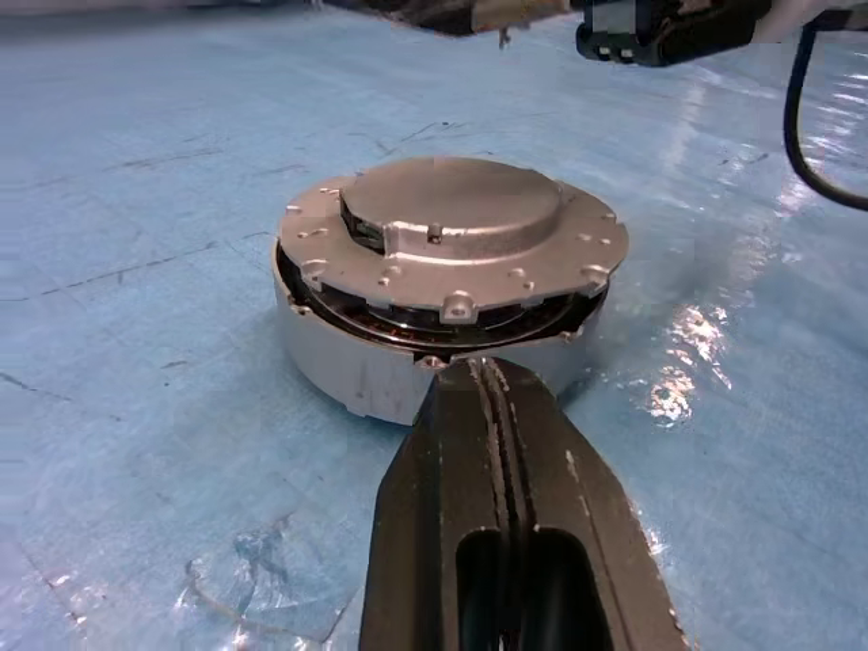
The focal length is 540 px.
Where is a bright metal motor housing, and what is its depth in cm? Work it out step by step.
Location: (414, 265)
Endpoints: (280, 319), (627, 244)
Span in the image = √((627 - 280)² + (319 - 244)²) = 355 px
True span ≈ 9.1 cm
Distance = focal length × true span / span in the image = 540 × 9.1 / 355 = 13.8 cm
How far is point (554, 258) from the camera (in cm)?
13.3
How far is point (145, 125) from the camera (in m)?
0.30
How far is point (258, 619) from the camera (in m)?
0.10
